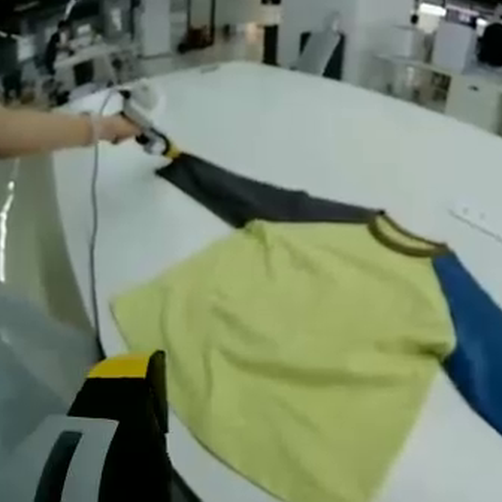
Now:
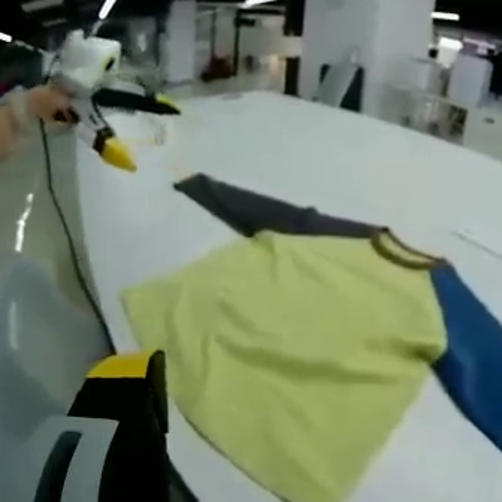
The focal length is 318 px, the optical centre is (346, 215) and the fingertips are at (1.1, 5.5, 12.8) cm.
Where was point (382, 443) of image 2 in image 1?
[399, 450]
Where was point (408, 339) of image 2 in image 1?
[418, 338]
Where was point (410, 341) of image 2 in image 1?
[420, 339]
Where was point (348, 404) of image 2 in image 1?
[359, 408]
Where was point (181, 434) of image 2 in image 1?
[186, 447]
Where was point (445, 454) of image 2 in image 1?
[461, 455]
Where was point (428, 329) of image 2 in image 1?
[433, 322]
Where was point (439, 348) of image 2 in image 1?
[449, 345]
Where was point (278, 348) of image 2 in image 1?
[280, 352]
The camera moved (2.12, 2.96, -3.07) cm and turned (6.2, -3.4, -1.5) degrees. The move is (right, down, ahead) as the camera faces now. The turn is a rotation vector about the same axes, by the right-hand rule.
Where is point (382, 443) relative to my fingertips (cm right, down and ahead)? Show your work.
Match in image 1: (399, 450)
Lens distortion: too large to triangulate
Estimated depth ≈ 23.8 cm
Right of the camera ≈ 3.3 cm
Down from the camera ≈ 21.3 cm
Offset = (right, down, depth) - fingertips = (3.3, 21.3, 23.8) - (1.1, 5.5, 12.8) = (2.2, 15.8, 11.0) cm
Between the fingers? no
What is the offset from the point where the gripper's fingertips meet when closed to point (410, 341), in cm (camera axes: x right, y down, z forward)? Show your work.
Match in image 1: (420, 339)
Lens distortion: large, but it has little effect on this depth
Without the rotation = (420, 339) rotated by (-6.2, 3.4, 1.5) degrees = (441, 385)
Parallax in y = 385 - 341 = 44 px
Pixels from centre = 385 - 215 = 170 px
Depth = (focal length × move down - pixels from centre × move ahead) / parallax = (318 × 2.96 - 170 × (-3.07)) / 44 = (941.28 - (-521.9)) / 44 = 1463.18 / 44 = 33.3 cm
Right of the camera ≈ 7.1 cm
Down from the camera ≈ 14.2 cm
Offset = (right, down, depth) - fingertips = (7.1, 14.2, 33.3) - (1.1, 5.5, 12.8) = (6.0, 8.7, 20.5) cm
Between the fingers? no
